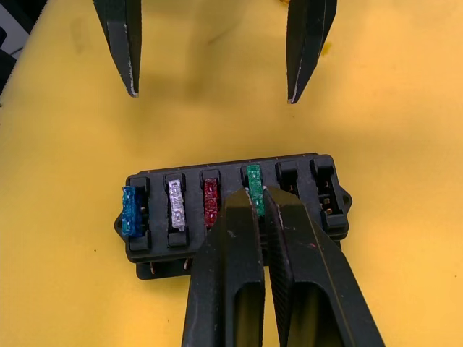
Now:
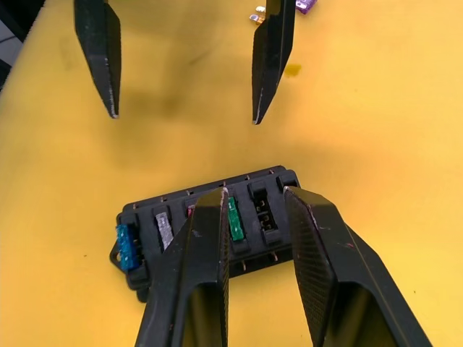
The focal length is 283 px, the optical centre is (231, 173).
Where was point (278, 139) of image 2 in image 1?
[308, 122]
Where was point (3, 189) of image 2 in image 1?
[11, 178]
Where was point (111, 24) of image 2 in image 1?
out of view
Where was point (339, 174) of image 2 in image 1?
[379, 159]
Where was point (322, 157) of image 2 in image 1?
[359, 140]
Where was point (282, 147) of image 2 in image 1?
[314, 130]
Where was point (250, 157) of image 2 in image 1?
[279, 142]
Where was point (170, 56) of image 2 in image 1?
[188, 35]
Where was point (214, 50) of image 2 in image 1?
[235, 29]
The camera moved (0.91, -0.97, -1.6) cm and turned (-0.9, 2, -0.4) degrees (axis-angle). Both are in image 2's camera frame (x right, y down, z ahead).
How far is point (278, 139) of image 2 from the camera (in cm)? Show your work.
Match in image 1: (308, 122)
Lens distortion: small
Corrected for the turn = (308, 122) rotated by (0.9, -2, 0.4) degrees = (298, 118)
Shift in y = 118 - 139 = -21 px
Pixels from centre = 118 - 173 = -55 px
Depth = (focal length * move down - pixels from centre * move ahead) / shift = (283 * (-0.97) - (-55) * (-1.6)) / (-21) = (-274.51 - 88) / (-21) = -362.51 / (-21) = 17.3 cm
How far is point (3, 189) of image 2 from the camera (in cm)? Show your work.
Match in image 1: (11, 178)
Lens distortion: too large to triangulate
Depth ~ 16.0 cm
